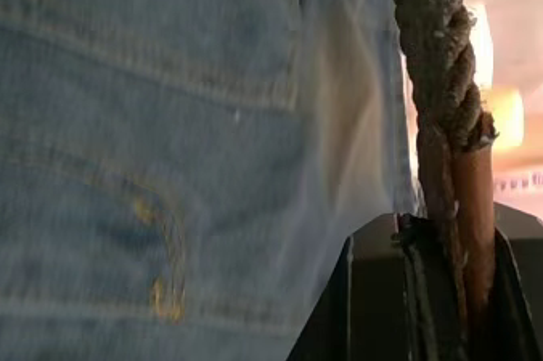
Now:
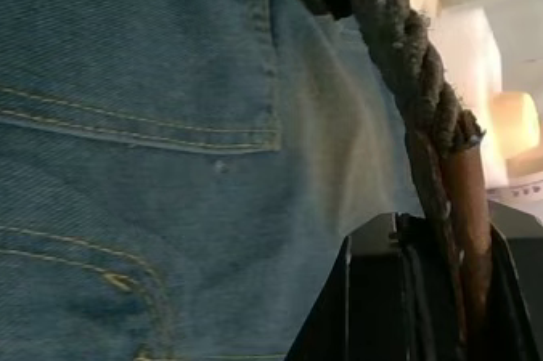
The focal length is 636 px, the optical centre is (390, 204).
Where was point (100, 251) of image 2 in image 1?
[130, 181]
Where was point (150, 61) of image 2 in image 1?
[188, 4]
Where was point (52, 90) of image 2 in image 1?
[101, 17]
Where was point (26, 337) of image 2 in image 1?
[60, 252]
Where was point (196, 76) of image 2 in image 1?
[227, 25]
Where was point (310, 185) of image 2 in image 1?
[315, 149]
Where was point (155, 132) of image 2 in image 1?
[186, 74]
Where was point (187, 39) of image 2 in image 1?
out of view
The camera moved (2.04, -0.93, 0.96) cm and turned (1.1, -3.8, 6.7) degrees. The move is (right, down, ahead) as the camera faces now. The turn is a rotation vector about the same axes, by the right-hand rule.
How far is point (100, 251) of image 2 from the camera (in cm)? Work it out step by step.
In image 1: (130, 181)
Lens distortion: small
With the camera's turn undone = (130, 181) rotated by (-1.1, 3.8, -6.7) degrees = (178, 221)
Disparity in x = 178 − 100 = 78 px
Pixels from centre = 178 − 390 = -212 px
Depth = (focal length × move right − pixels from centre × move ahead) ÷ disparity = (636 × 2.04 − (-212) × 0.96) ÷ 78 = (1297.44 − (-203.52)) ÷ 78 = 1500.96 ÷ 78 = 19.2 cm
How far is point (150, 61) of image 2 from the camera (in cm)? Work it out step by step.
In image 1: (188, 4)
Lens distortion: small
With the camera's turn undone = (188, 4) rotated by (-1.1, 3.8, -6.7) degrees = (214, 43)
Disparity in x = 214 − 150 = 64 px
Pixels from centre = 214 − 390 = -176 px
Depth = (focal length × move right − pixels from centre × move ahead) ÷ disparity = (636 × 2.04 − (-176) × 0.96) ÷ 64 = (1297.44 − (-168.96)) ÷ 64 = 1466.4 ÷ 64 = 22.9 cm
